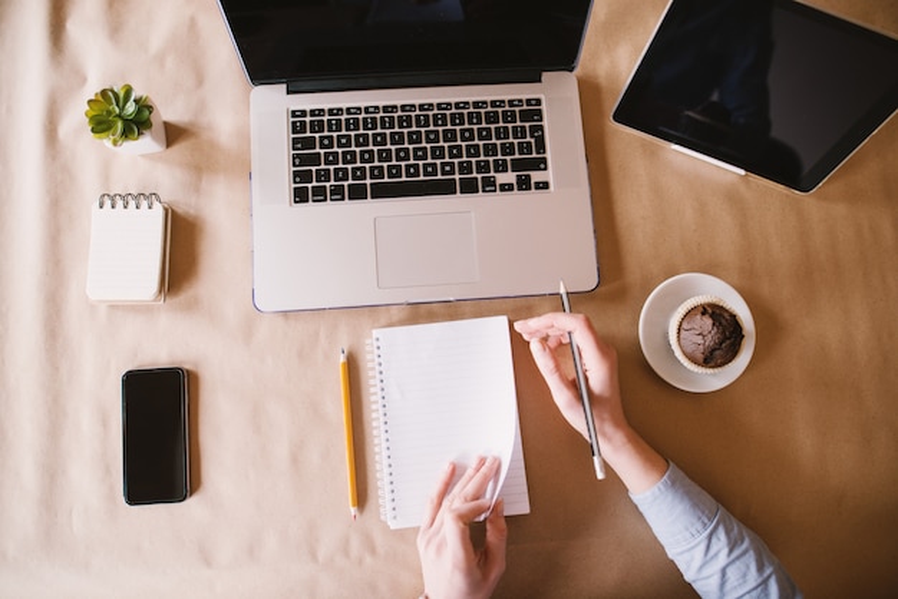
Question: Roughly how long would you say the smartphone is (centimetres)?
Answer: Around 13.9 cm long.

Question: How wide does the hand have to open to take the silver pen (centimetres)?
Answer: Close to 0.9 cm.

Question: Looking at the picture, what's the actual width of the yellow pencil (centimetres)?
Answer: roughly 0.6 cm

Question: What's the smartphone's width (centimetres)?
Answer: About 6.7 cm across.

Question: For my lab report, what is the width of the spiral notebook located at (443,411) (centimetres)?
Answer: 14.9 cm, roughly.

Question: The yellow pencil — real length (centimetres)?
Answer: I'd guess 17.8 cm.

